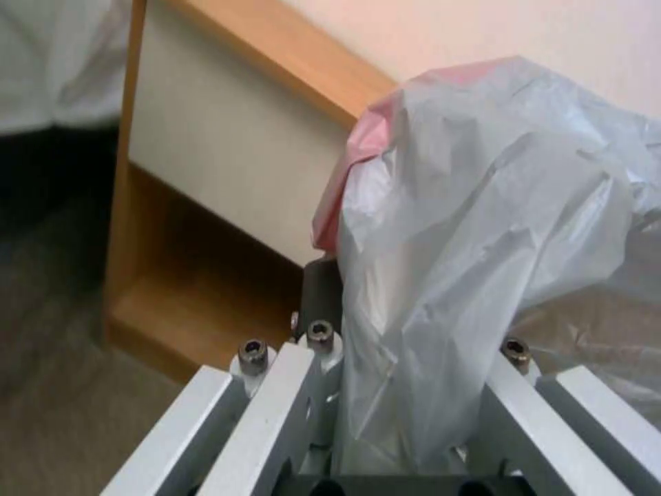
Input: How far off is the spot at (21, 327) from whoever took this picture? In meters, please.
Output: Roughly 0.491 m from the viewpoint.
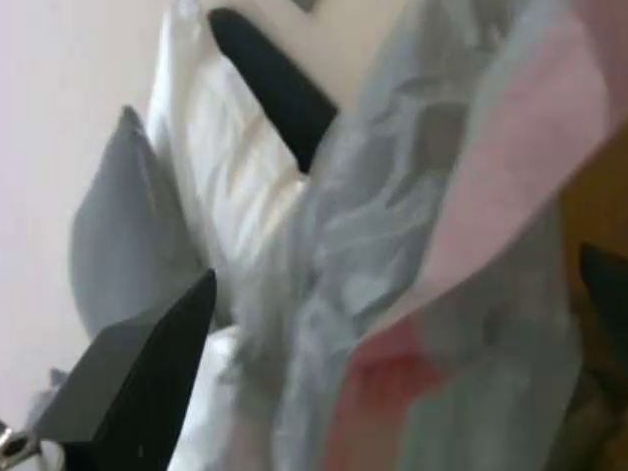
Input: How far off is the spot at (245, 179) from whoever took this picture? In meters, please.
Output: Roughly 0.823 m from the viewpoint.
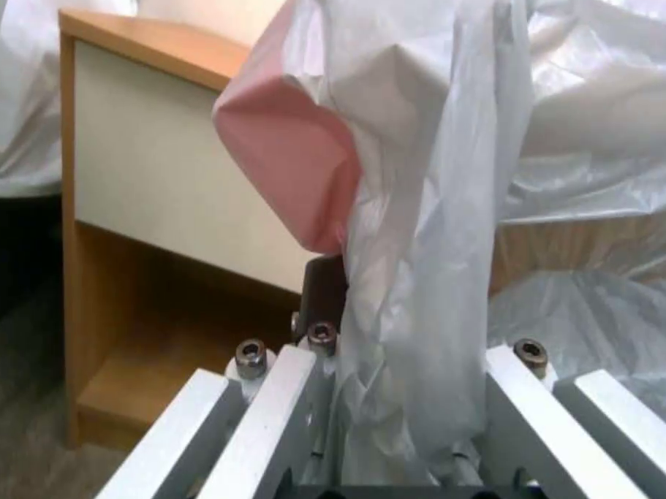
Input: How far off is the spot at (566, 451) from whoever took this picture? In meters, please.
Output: Roughly 0.063 m from the viewpoint.
